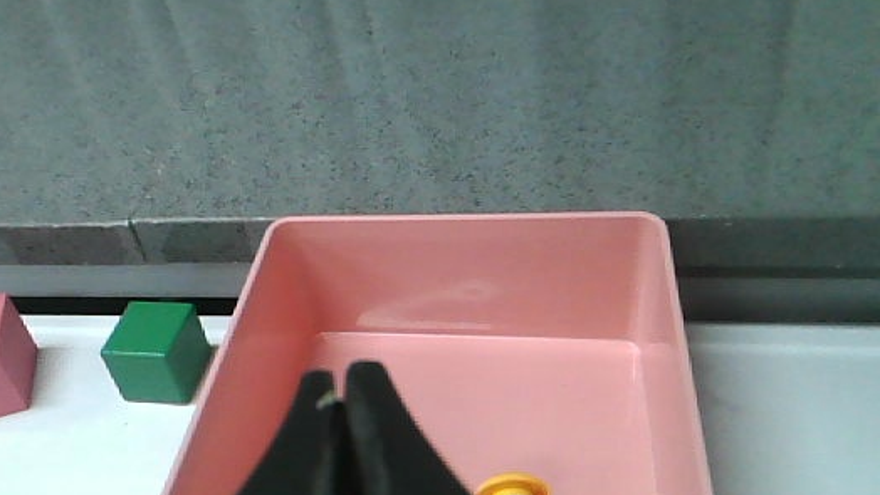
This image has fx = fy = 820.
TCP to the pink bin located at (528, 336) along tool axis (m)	0.368
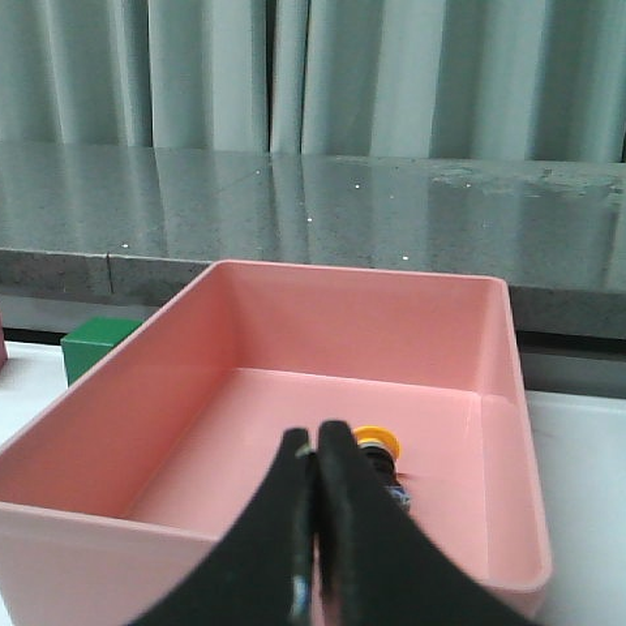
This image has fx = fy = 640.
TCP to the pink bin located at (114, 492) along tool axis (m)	0.220
